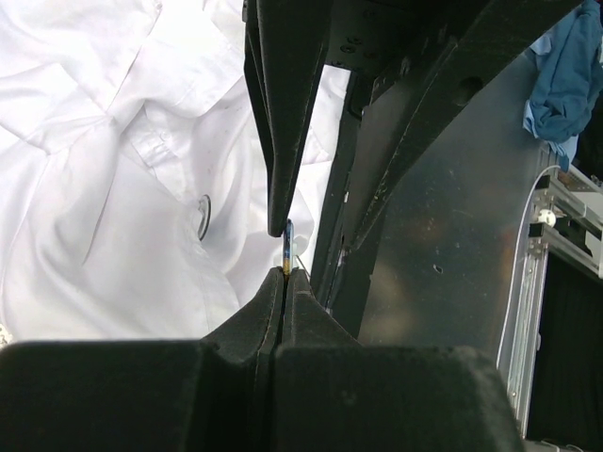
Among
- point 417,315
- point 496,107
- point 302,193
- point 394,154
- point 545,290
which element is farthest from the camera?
point 545,290

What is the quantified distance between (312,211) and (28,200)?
0.29 metres

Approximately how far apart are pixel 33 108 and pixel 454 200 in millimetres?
592

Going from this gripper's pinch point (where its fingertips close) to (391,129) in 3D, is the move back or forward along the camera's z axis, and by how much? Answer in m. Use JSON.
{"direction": "back", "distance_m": 0.019}

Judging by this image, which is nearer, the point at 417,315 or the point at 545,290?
the point at 417,315

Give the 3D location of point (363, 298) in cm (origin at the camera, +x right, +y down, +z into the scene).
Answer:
(8.3, 9.5, 51.8)

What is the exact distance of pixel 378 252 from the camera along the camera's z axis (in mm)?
539

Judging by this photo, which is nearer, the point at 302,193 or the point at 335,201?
the point at 302,193

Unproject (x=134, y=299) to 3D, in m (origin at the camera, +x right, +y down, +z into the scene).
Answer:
(-0.123, 0.050, 0.267)

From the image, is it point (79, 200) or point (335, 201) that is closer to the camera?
point (79, 200)

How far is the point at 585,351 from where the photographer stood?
0.85 metres

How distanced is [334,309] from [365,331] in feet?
0.20

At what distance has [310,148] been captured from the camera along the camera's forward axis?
1.558 feet

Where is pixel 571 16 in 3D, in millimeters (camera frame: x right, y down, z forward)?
(564, -451, 771)

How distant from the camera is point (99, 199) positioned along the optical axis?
288 millimetres

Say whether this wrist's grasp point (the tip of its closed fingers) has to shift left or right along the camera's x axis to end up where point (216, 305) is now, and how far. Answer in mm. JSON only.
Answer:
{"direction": "left", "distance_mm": 56}

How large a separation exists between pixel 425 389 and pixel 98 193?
31.0cm

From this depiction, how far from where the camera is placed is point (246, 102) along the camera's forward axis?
38.9 centimetres

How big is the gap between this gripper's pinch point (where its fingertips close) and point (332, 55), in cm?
9.4

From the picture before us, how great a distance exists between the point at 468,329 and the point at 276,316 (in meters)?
0.63

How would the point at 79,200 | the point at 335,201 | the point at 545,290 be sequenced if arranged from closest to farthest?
1. the point at 79,200
2. the point at 335,201
3. the point at 545,290

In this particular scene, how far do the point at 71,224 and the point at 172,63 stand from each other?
0.19m

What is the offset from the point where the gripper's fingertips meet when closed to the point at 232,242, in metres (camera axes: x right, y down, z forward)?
(-0.057, -0.008, 0.177)

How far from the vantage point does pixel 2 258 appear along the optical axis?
0.28 meters

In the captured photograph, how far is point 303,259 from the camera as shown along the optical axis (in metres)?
0.46

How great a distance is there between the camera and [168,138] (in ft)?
1.26

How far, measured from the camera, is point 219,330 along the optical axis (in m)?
0.09
